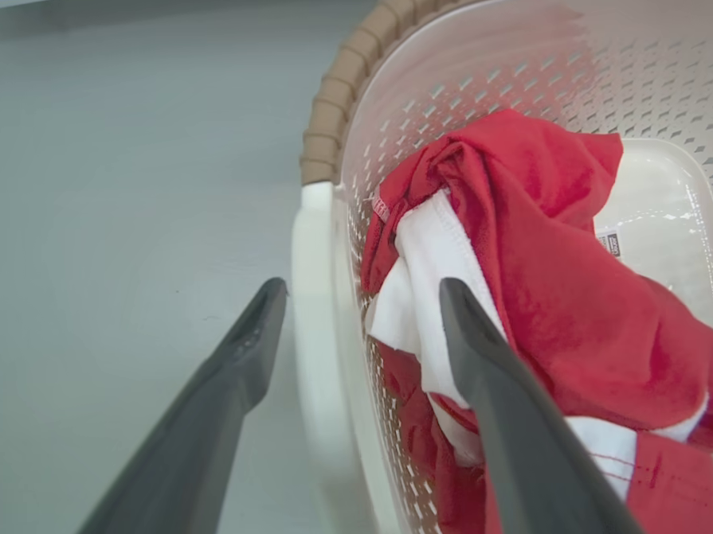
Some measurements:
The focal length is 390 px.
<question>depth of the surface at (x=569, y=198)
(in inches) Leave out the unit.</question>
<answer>6.4</answer>
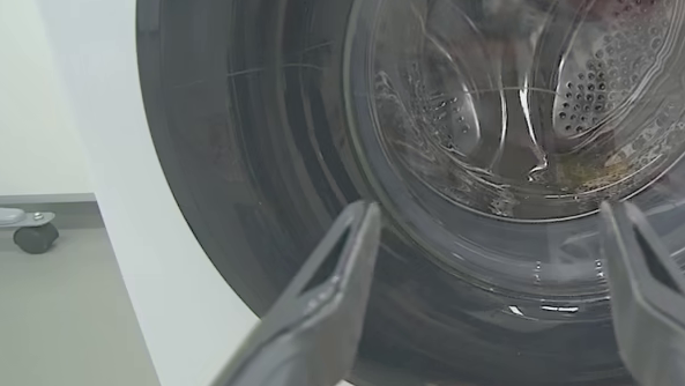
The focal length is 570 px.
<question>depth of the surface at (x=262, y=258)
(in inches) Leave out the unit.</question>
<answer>14.8</answer>
